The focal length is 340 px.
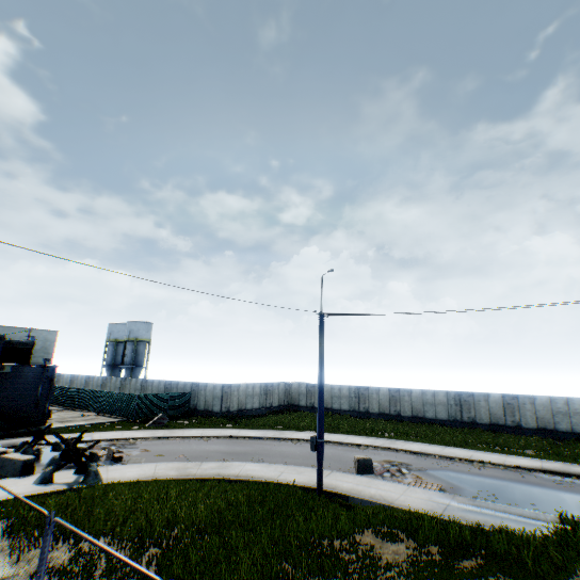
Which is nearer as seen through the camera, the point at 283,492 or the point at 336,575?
the point at 336,575

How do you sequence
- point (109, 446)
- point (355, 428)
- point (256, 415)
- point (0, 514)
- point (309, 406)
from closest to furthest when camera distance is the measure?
point (0, 514)
point (109, 446)
point (355, 428)
point (256, 415)
point (309, 406)

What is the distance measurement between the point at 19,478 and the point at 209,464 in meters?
8.38

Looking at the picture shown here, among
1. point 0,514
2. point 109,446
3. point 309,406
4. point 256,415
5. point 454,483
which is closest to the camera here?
point 0,514

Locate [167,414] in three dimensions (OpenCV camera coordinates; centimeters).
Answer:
(-1271, 1316, 3614)

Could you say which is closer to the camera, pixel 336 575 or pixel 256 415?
pixel 336 575

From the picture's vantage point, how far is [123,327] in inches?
2483

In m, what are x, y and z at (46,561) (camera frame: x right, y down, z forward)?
(-4.59, 5.15, 6.61)

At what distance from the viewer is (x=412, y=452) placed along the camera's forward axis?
23.0m

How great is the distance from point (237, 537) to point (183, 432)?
1935cm

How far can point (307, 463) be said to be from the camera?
19993 mm

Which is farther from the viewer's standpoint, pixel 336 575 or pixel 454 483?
pixel 454 483

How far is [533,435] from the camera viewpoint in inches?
1133

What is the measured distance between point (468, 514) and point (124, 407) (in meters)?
32.0

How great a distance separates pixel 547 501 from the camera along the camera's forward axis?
48.1 feet

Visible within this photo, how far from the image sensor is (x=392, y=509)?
506 inches

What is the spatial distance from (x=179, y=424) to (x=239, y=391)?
824 centimetres

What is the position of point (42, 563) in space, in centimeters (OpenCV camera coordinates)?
(-470, 523, 666)

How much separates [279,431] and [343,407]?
45.9ft

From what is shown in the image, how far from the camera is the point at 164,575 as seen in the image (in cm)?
801

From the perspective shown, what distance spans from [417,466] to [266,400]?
960 inches

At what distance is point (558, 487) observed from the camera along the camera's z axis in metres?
16.5

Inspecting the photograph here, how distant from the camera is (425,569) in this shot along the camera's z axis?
8363 millimetres
